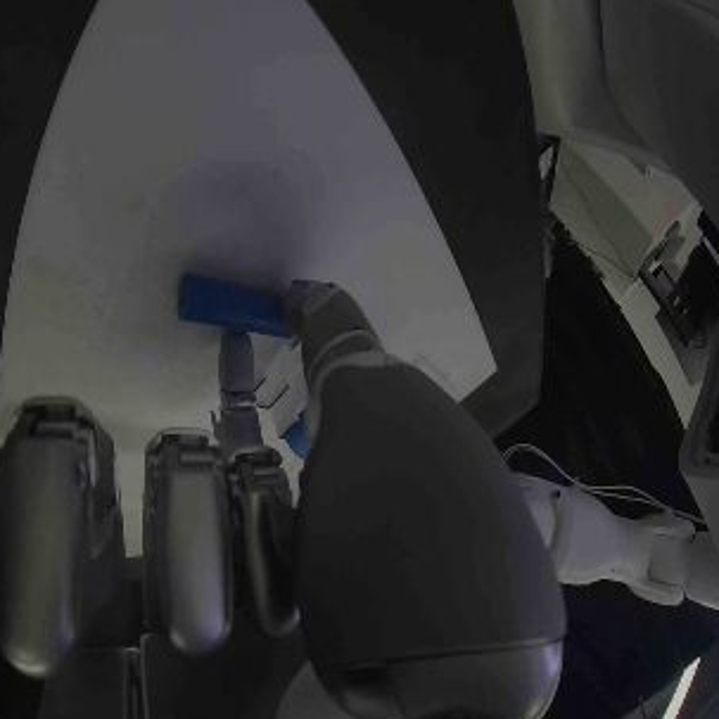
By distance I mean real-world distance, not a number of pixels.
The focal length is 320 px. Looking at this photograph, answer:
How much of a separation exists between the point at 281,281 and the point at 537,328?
345 mm

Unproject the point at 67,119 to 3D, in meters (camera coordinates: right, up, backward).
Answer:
(-0.084, 0.063, -0.061)

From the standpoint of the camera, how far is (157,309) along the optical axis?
0.402ft

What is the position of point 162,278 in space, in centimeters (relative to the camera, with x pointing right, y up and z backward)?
(-8.0, 2.9, -11.5)

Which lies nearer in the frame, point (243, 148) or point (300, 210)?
point (243, 148)

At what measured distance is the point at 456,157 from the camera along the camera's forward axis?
15.4 cm

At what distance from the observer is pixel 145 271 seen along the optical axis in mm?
109

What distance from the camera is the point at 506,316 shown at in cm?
30.9

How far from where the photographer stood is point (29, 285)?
0.079 meters

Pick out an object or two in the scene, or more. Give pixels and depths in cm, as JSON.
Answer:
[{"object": "board", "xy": [195, 129], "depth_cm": 8.8}]

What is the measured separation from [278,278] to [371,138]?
6.6 centimetres

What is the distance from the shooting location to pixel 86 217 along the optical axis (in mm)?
82

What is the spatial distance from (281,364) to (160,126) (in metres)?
0.113

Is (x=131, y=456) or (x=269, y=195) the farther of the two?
(x=131, y=456)

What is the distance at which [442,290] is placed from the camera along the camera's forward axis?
8.78 inches

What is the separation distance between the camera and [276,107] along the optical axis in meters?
0.098

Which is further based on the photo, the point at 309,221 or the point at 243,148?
the point at 309,221

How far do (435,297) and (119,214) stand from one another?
19.2 cm
